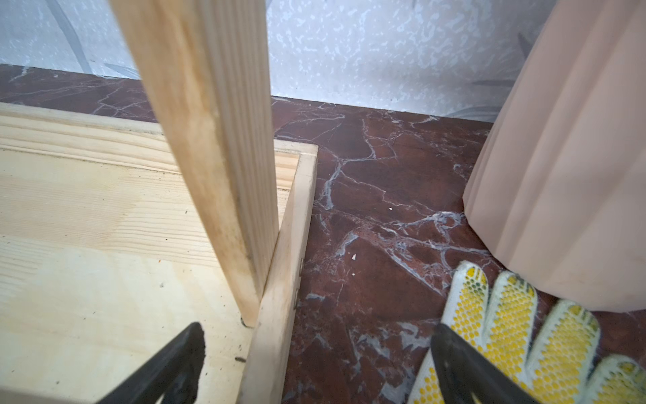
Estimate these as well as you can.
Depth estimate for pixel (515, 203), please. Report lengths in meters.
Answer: 0.175
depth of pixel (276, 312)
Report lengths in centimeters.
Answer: 11.6
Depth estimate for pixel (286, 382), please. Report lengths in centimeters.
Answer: 14.0
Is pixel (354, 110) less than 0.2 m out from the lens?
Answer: No
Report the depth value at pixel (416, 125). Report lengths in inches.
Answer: 14.3
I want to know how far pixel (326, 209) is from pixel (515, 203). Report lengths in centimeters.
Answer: 15.5
